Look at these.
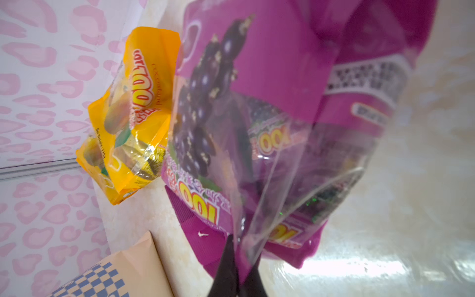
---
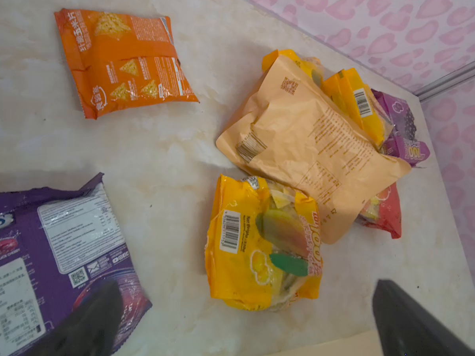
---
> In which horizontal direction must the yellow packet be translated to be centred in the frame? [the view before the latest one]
right
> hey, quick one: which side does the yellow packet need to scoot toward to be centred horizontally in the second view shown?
left
